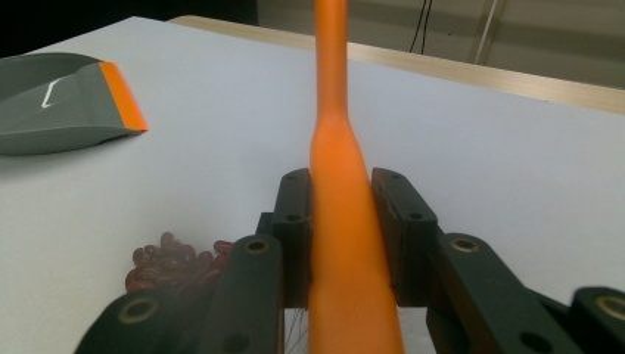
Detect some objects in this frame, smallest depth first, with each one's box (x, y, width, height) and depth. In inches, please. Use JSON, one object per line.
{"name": "red bean", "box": [127, 282, 28, 10], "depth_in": 6.3}
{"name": "red bean", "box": [156, 274, 30, 14], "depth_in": 6.4}
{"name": "red bean", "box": [134, 264, 27, 18], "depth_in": 6.5}
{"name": "red bean", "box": [158, 258, 31, 13], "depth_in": 6.8}
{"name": "red bean", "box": [196, 251, 18, 22], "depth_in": 6.8}
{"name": "red bean", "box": [133, 248, 17, 18], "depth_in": 7.0}
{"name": "red bean", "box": [181, 245, 15, 18], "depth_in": 7.0}
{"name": "red bean", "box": [214, 240, 19, 15], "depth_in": 7.1}
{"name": "gray dustpan", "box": [0, 53, 147, 102], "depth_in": 12.4}

